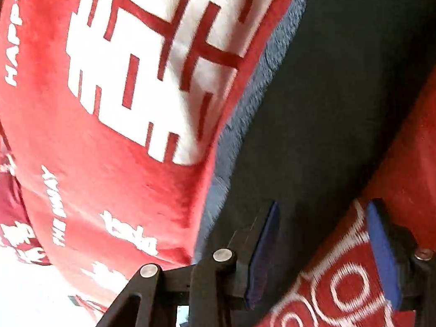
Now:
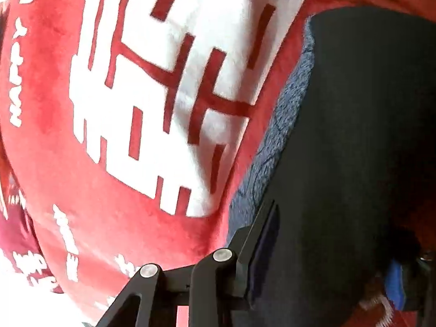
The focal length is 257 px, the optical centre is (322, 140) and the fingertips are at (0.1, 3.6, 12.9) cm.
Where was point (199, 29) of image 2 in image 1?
out of view
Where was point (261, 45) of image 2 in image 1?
[252, 1]
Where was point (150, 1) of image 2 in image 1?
out of view
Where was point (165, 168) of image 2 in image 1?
[156, 114]
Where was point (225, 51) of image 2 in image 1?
[220, 5]
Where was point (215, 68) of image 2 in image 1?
[210, 20]
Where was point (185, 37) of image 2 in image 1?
out of view
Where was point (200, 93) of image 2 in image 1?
[194, 43]
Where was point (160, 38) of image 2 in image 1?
out of view
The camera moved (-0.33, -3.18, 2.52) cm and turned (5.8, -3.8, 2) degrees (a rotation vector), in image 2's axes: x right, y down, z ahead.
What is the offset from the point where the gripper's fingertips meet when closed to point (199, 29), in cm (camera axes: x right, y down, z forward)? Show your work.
In image 1: out of view, so can't triangulate
Estimated depth: about 22.7 cm
Right of the camera: about -12.8 cm
Down from the camera: about -11.6 cm
Offset = (right, down, depth) - fingertips = (-12.8, -11.6, 22.7) - (0.1, 3.6, 12.9) = (-12.9, -15.2, 9.8) cm
Between the fingers? no
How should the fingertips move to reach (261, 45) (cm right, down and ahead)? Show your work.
In image 1: (252, 1)
Lens distortion: too large to triangulate
Estimated depth: about 27.2 cm
Right of the camera: about -7.0 cm
Down from the camera: about -10.9 cm
Offset = (right, down, depth) - fingertips = (-7.0, -10.9, 27.2) - (0.1, 3.6, 12.9) = (-7.1, -14.5, 14.3) cm
Between the fingers? no
